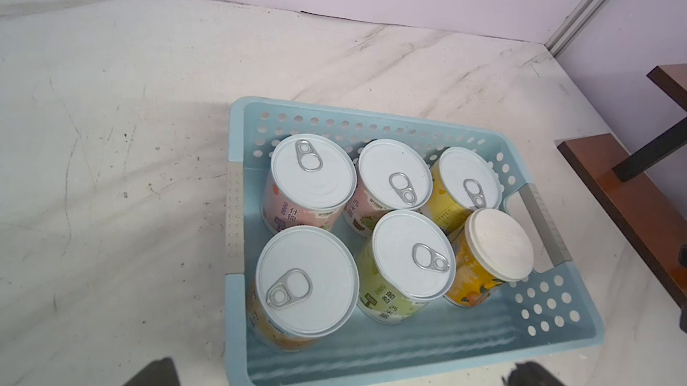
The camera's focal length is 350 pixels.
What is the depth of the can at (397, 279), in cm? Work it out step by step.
Actual span ≈ 9.4 cm
Edge pixels: (373, 318), (433, 223)
Span in pixels = √((433 - 373)² + (318 - 223)²) = 112 px
Distance = focal length · actual span / span in pixels = 350 · 9.4 / 112 = 29.4 cm
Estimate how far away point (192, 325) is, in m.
0.261
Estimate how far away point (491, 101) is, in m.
0.578
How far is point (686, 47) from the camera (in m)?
0.585
